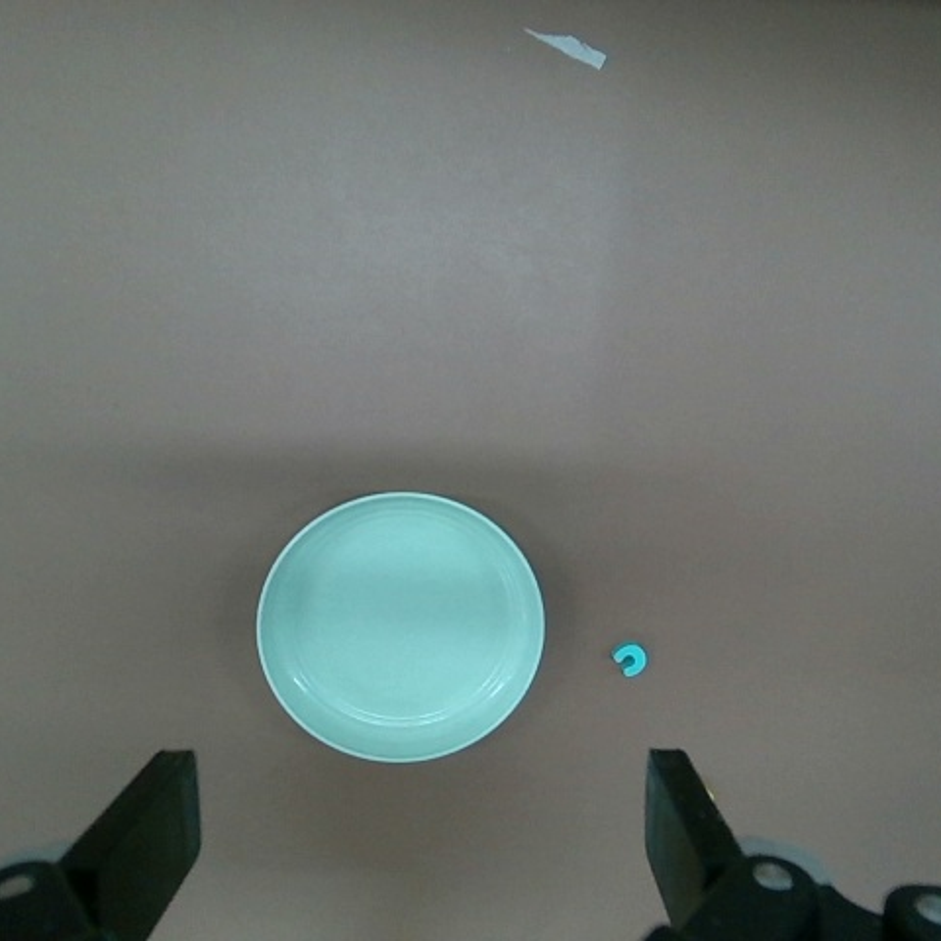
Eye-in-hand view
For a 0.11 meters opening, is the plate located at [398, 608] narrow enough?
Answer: No
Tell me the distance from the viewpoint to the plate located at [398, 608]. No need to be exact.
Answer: 0.54 meters
